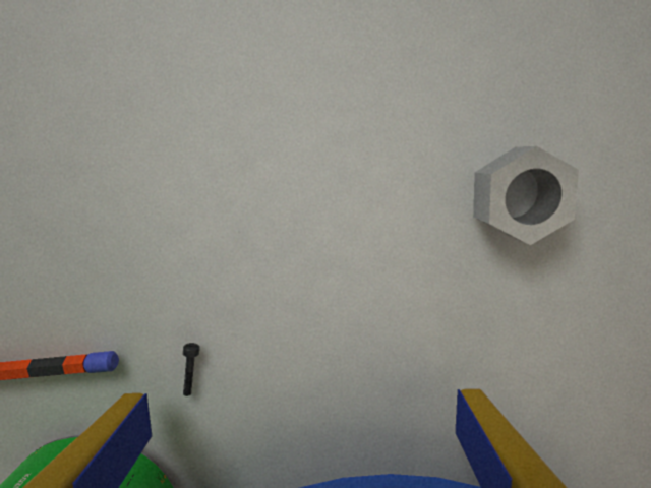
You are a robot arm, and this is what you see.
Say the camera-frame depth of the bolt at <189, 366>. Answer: 0.140 m.
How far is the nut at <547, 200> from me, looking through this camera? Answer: 0.124 m.
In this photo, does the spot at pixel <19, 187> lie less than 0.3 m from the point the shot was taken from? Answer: Yes.
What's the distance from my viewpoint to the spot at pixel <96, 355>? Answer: 0.138 m.
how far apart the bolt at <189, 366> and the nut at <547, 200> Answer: 0.133 m.
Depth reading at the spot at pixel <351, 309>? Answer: 0.140 m.
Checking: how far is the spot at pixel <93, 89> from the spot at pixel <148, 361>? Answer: 0.094 m.
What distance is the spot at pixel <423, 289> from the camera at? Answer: 0.138 m.
